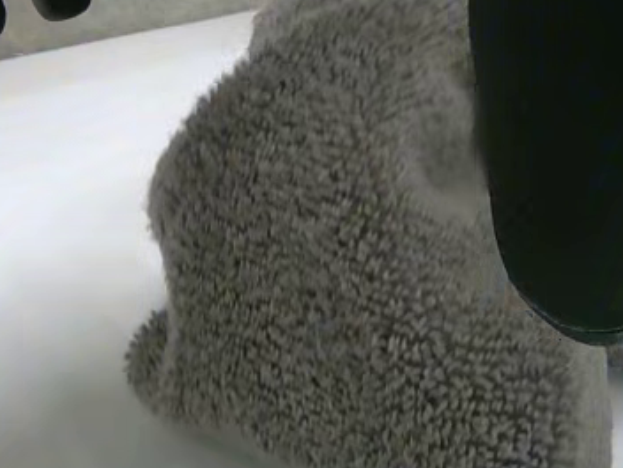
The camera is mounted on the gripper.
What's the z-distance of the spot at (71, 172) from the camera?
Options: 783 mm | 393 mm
393 mm
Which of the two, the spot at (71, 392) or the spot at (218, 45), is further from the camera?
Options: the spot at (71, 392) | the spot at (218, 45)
the spot at (218, 45)
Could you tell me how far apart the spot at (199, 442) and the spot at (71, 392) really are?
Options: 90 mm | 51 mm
51 mm
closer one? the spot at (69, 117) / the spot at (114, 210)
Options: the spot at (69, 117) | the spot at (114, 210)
the spot at (114, 210)
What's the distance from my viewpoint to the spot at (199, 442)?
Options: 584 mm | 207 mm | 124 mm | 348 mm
207 mm
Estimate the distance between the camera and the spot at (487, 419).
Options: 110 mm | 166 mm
166 mm
